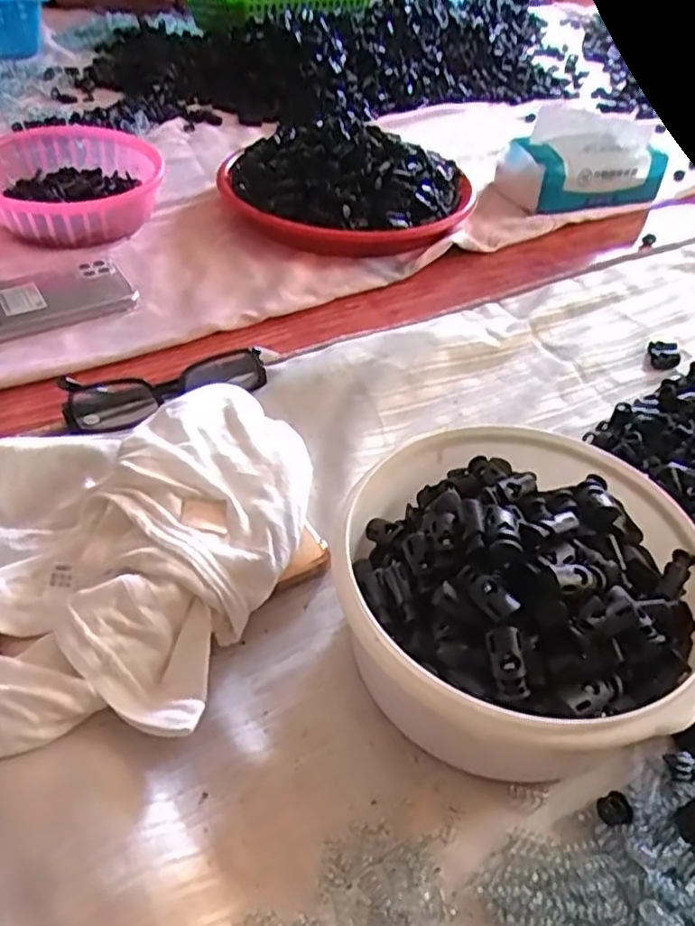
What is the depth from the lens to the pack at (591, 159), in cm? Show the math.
Edge pixels: (498, 160), (667, 160)
Physical size parallel to the image plane ≈ 17.7 cm
Size in the image = 667 - 498 = 169 px
Focal length ≈ 680 px
Depth = focal length × physical size / size in the image = 680 × 17.7 / 169 = 71.2 cm
